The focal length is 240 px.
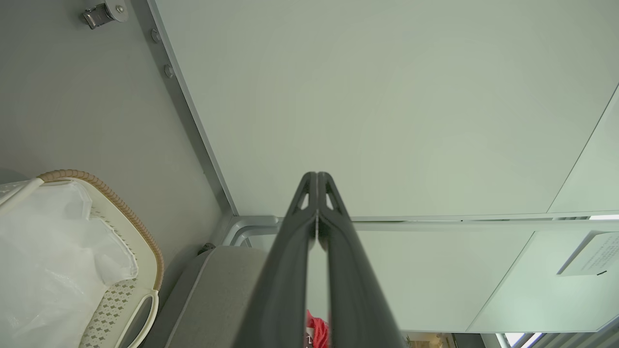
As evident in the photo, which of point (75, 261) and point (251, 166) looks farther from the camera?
point (251, 166)

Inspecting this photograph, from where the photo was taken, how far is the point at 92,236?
41.5 cm

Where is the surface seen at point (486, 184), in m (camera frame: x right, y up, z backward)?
(0.557, -0.005, -0.739)

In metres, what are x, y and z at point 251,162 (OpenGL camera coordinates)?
(-0.206, 0.074, -0.811)

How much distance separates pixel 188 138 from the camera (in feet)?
2.688

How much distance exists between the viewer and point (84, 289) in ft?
1.365

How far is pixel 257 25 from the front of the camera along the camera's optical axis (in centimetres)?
57.5

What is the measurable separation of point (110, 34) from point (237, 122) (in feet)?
1.192

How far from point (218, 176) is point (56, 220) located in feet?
1.645

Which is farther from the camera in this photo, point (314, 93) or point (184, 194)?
point (184, 194)

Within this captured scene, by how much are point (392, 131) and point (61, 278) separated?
814 mm

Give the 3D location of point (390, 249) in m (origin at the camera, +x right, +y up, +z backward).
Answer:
(0.313, -0.262, -0.936)

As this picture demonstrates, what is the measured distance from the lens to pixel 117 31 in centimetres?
55.5

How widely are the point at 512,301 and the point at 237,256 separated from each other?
123.8 centimetres

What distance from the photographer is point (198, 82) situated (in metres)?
0.665

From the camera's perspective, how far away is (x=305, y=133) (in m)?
0.738

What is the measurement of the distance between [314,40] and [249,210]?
0.647m

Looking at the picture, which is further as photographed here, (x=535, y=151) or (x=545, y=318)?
(x=545, y=318)

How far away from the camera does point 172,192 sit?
0.729 m

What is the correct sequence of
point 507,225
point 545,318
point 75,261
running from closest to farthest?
point 75,261 < point 507,225 < point 545,318

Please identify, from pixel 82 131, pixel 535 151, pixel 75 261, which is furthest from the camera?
pixel 535 151

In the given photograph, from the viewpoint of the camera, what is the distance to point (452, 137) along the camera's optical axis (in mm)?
668

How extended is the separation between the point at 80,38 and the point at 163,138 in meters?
0.298
